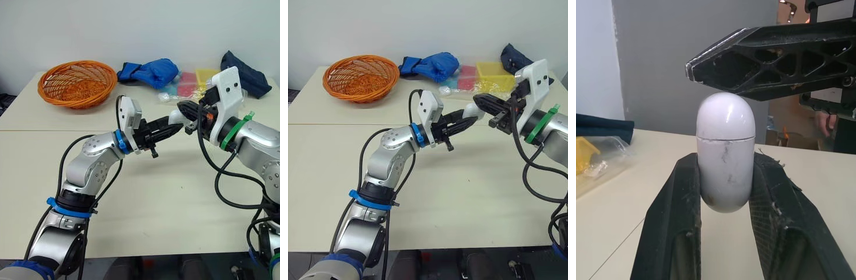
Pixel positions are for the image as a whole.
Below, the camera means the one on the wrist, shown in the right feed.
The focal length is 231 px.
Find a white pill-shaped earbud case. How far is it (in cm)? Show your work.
Location: (724, 148)
Edge pixels: (725, 92), (725, 212)
Size in pixels = 212 - 92 = 120 px
Actual size ≈ 4.3 cm
Distance = focal length × actual size / size in pixels = 231 × 4.3 / 120 = 8.3 cm
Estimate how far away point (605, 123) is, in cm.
57.6
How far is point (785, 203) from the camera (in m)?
0.064
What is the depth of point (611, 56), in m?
0.797
